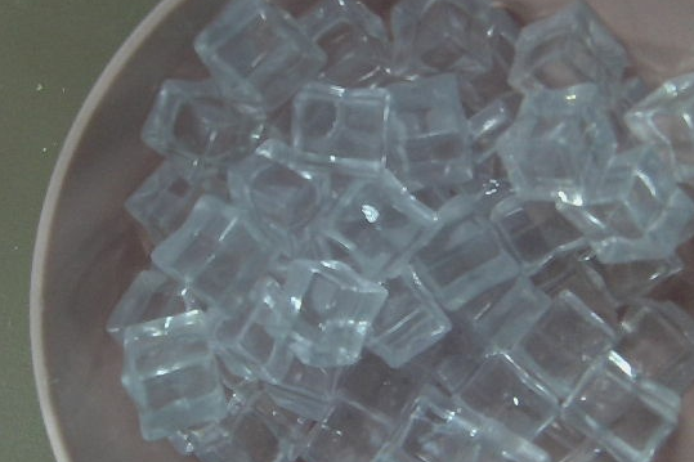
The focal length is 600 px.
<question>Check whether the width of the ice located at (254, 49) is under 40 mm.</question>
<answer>yes</answer>
